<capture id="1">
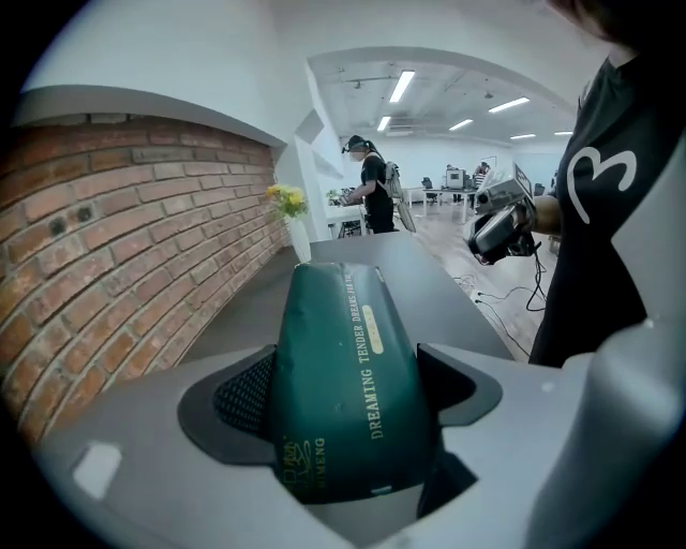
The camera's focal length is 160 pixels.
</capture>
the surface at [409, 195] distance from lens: 473 cm.
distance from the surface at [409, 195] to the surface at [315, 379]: 572 cm.
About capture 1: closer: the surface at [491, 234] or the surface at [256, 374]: The surface at [256, 374].
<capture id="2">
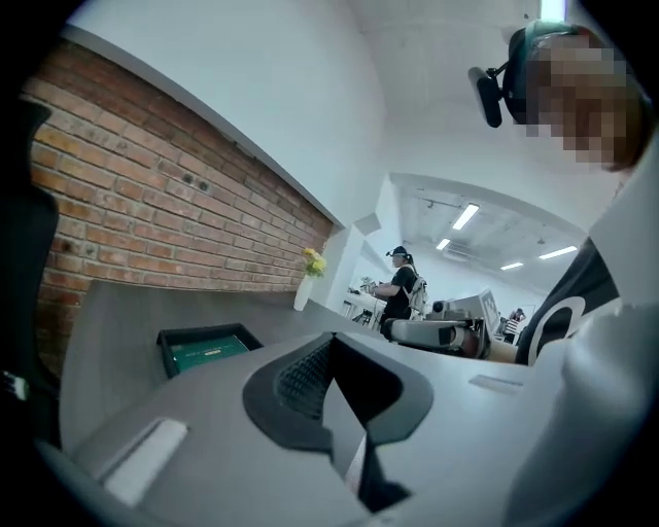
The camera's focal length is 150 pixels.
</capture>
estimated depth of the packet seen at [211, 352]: 26 cm.
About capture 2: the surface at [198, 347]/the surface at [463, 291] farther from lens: The surface at [463, 291].
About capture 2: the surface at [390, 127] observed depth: 140 cm.
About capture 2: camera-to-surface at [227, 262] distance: 67 cm.
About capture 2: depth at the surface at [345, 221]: 127 cm.
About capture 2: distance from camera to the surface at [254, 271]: 82 cm.
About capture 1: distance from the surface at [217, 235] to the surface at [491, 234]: 76 cm.
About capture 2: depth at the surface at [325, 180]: 91 cm.
